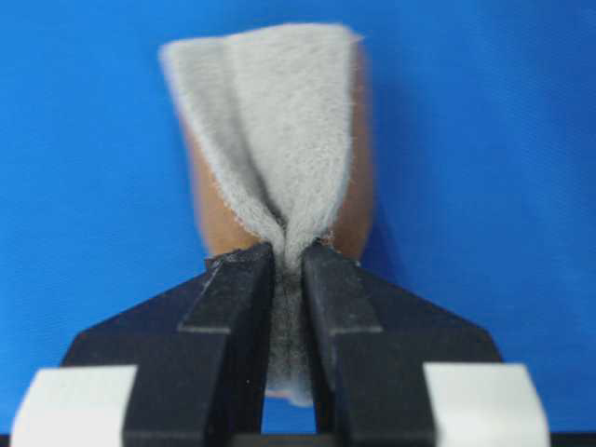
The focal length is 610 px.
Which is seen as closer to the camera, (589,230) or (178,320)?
(178,320)

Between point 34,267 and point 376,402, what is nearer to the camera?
point 376,402

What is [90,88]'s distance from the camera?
19.5cm

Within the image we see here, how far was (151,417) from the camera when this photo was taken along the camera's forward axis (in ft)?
0.22

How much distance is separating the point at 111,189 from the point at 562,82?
15.2 cm

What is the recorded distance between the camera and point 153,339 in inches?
3.24

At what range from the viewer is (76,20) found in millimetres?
199

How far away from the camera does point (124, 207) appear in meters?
0.19

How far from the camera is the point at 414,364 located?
78 millimetres

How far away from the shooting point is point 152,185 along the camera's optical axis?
189 millimetres

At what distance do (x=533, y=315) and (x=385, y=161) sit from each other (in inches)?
2.58

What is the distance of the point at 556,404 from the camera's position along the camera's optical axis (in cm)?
17.9

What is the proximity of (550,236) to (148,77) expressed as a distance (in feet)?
0.45

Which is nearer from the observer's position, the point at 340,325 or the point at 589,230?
the point at 340,325

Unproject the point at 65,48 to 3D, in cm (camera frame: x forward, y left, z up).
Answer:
(19.7, 7.5, 6.0)

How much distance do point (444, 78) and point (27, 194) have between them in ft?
0.46

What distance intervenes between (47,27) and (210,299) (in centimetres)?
14.3

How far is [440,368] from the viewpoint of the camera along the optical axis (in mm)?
77

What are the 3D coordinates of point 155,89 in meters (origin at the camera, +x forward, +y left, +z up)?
(0.195, 0.045, 0.046)

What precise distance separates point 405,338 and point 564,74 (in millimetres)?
156

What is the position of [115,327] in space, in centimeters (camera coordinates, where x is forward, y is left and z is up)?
(8.7, 2.5, -1.4)
